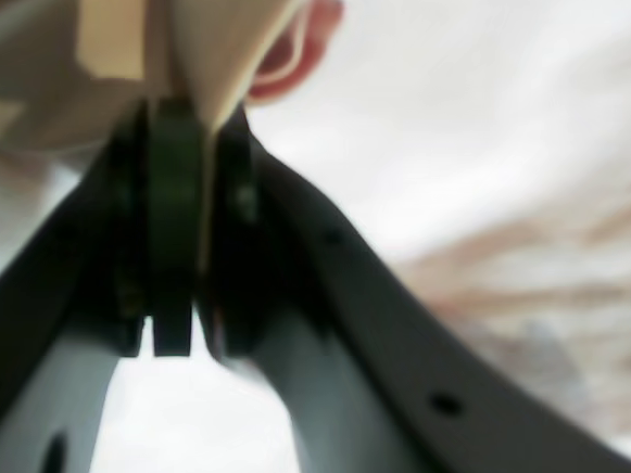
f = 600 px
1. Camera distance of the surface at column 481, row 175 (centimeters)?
Estimated at 14.6 cm.
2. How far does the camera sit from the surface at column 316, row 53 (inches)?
About 5.1 in.
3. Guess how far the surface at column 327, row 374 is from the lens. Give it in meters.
Around 0.073 m.
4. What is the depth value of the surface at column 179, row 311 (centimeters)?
Somewhere near 9.2 cm.
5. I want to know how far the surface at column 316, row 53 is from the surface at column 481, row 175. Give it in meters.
About 0.048 m, straight-line.
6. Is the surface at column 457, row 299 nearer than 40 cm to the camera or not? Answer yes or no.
yes
